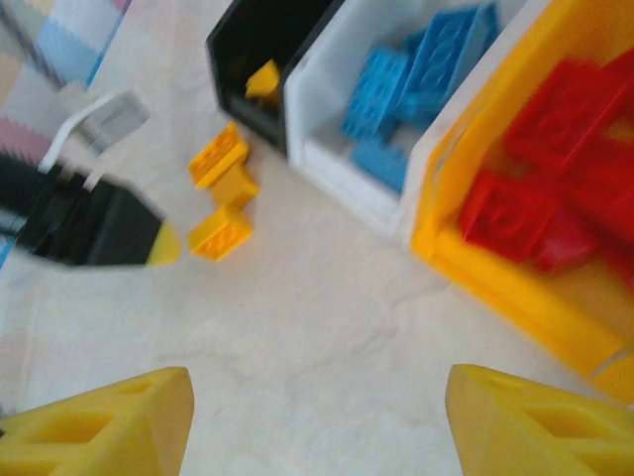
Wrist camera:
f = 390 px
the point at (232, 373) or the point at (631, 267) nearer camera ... The point at (631, 267).
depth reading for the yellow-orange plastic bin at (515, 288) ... 18.3 centimeters.
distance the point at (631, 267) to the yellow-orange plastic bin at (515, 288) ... 5.1 centimeters.
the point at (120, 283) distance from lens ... 42.4 centimeters.
